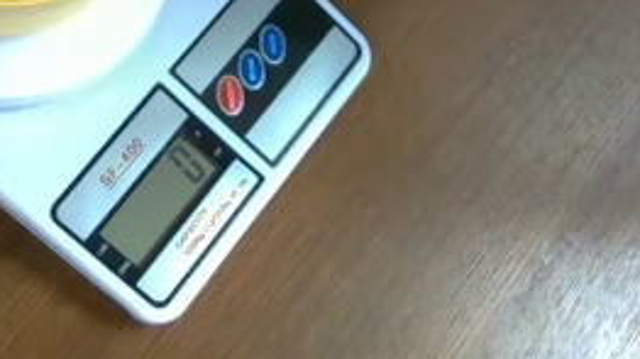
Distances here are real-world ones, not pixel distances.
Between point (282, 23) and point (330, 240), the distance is 91 mm.
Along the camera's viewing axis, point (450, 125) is 374 mm out.
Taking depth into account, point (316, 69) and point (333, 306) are 97 mm apart.
